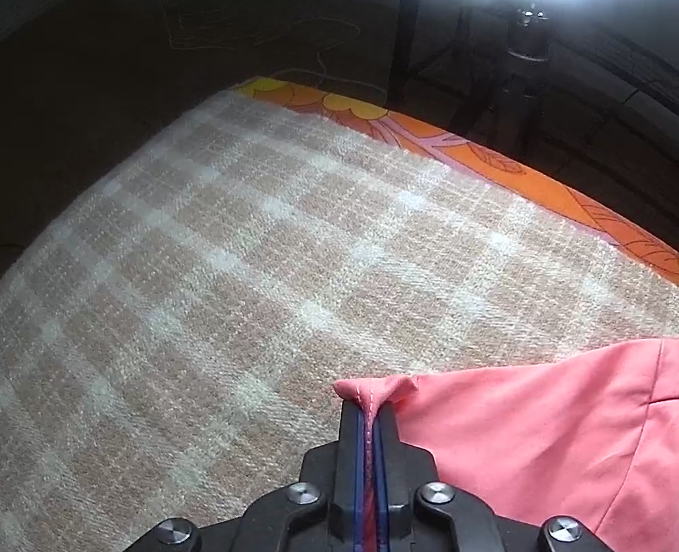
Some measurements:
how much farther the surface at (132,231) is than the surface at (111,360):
31 mm
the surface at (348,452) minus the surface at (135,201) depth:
-80 mm
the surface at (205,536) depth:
68 mm
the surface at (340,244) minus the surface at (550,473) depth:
43 mm
